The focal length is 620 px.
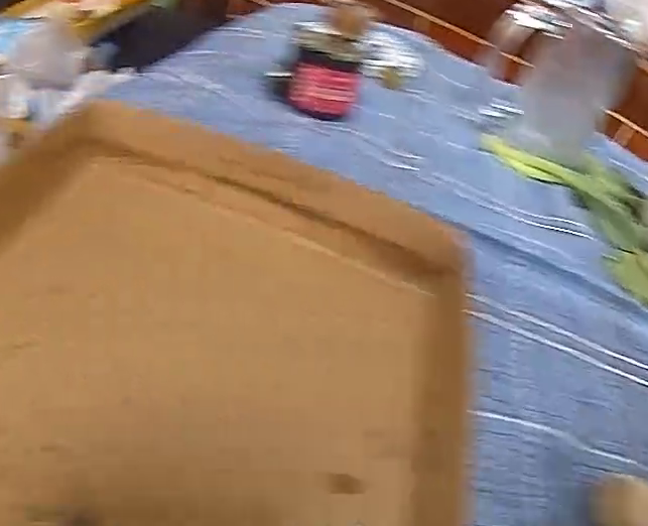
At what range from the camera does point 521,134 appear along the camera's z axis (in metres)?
0.510

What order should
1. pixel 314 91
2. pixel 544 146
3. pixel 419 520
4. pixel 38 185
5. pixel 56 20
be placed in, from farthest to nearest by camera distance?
1. pixel 56 20
2. pixel 544 146
3. pixel 314 91
4. pixel 38 185
5. pixel 419 520

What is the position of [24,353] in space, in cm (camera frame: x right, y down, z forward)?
(-11.0, 2.8, 20.8)

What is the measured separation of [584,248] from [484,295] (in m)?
0.135

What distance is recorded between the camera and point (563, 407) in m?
0.292

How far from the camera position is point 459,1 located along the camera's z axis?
3.244ft

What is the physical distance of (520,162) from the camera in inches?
19.66

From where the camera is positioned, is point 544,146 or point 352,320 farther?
point 544,146

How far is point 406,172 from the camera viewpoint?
0.424 meters

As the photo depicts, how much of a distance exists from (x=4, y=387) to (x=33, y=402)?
1.3 centimetres

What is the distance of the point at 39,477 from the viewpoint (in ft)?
0.567

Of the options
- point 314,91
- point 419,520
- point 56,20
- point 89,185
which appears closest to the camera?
point 419,520

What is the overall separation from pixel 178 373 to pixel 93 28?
0.954 metres

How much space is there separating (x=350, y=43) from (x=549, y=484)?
0.328m

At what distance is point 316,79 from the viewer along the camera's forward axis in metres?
0.434

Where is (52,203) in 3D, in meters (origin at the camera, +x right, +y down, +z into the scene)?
(-0.128, -0.035, 0.279)

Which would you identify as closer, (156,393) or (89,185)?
(156,393)

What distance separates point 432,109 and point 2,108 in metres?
0.607

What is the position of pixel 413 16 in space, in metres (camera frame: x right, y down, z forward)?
(0.155, -0.449, 1.040)

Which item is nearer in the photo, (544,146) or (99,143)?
(99,143)

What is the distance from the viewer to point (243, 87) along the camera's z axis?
445 millimetres

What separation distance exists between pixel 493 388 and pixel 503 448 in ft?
0.119

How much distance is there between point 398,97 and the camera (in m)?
0.538
